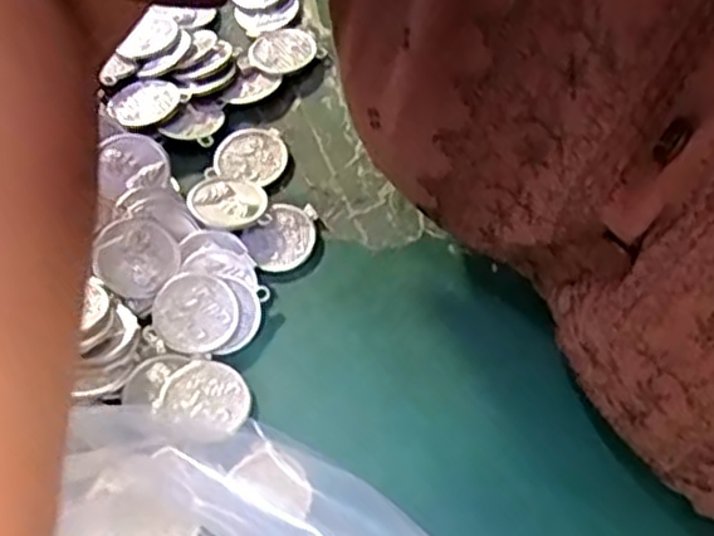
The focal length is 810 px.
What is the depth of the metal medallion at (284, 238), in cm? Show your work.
Edge pixels: (241, 238), (318, 238)
True size ≈ 3.0 cm
Size in pixels = 318 - 241 = 77 px
Depth = focal length × true size / size in pixels = 810 × 3.0 / 77 = 31.6 cm
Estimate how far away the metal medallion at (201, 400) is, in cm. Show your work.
Edge pixels: (159, 389), (251, 409)
True size ≈ 3.2 cm
Size in pixels = √((251 - 159)² + (409 - 389)²) = 94 px
Depth = focal length × true size / size in pixels = 810 × 3.2 / 94 = 27.6 cm
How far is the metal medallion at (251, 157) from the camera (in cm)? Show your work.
Edge pixels: (213, 157), (290, 157)
True size ≈ 3.2 cm
Size in pixels = 290 - 213 = 77 px
Depth = focal length × true size / size in pixels = 810 × 3.2 / 77 = 33.7 cm
